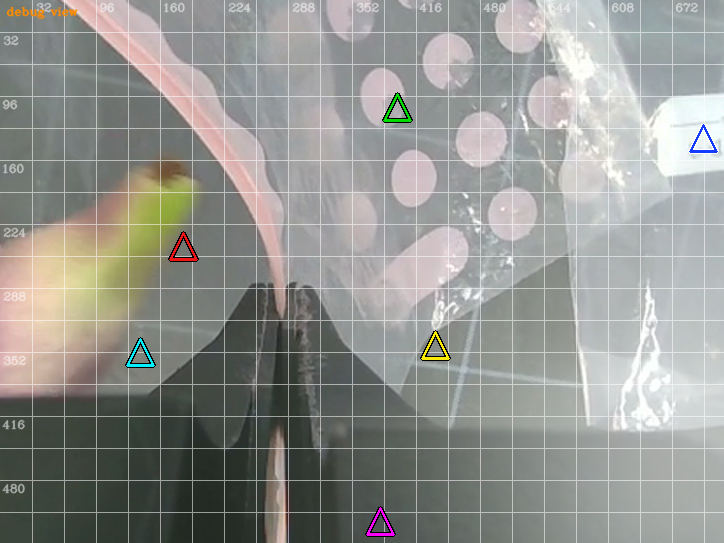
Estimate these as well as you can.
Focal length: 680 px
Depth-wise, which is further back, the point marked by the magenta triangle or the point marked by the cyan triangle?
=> point marked by the cyan triangle
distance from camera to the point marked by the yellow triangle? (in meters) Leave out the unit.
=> 0.346
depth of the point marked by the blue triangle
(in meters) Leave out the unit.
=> 0.357
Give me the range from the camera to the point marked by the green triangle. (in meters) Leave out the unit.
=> 0.320
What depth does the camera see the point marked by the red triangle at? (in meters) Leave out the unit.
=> 0.309
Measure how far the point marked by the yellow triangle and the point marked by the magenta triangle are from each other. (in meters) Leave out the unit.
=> 0.317
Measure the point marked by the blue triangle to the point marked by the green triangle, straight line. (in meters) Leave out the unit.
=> 0.160
